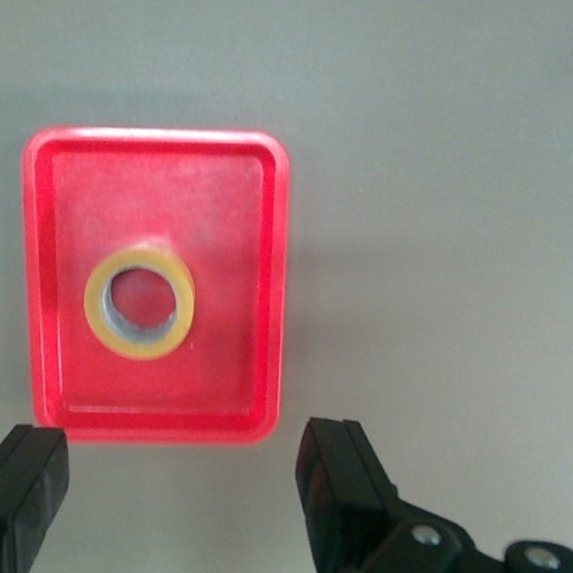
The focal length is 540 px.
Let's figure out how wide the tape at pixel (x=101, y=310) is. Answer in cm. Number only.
11.0
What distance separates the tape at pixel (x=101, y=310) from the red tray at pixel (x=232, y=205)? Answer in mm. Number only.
172
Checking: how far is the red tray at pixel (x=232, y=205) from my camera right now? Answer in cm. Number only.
56.8
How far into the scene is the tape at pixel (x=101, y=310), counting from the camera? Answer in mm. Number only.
543
